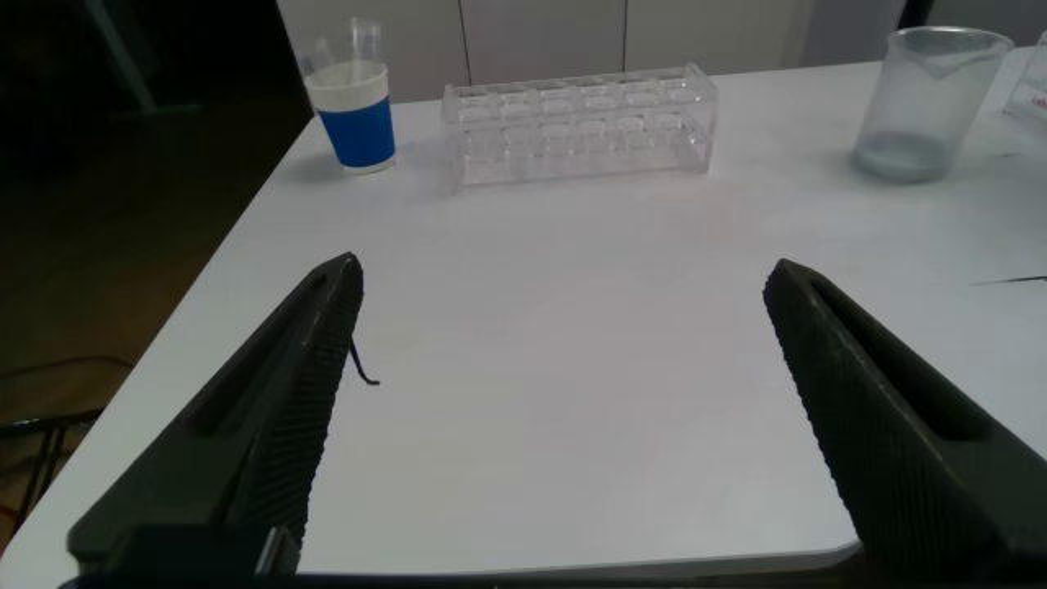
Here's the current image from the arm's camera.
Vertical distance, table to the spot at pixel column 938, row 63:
98 millimetres
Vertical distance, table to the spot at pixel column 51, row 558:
0 millimetres
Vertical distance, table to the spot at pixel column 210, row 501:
190 millimetres
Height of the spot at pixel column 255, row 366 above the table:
187 millimetres
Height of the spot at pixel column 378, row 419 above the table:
0 millimetres
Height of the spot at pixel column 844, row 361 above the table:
174 millimetres
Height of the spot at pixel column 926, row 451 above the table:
179 millimetres
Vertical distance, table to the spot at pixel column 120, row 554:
192 millimetres
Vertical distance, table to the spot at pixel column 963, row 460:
180 millimetres
